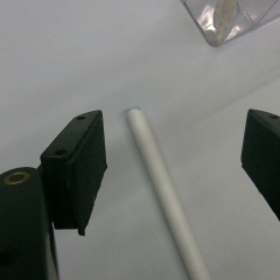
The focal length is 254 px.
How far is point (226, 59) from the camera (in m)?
0.208
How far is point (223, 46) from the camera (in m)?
0.210
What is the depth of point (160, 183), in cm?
18.0
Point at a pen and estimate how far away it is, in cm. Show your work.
Pixel: (161, 189)
Edges: (157, 200), (176, 192)
Span in the image = sqrt((176 - 157)**2 + (200 - 192)**2) = 21 px
Physical span ~ 1.4 cm
Depth = focal length * physical span / span in the image = 254 * 1.4 / 21 = 16.9 cm
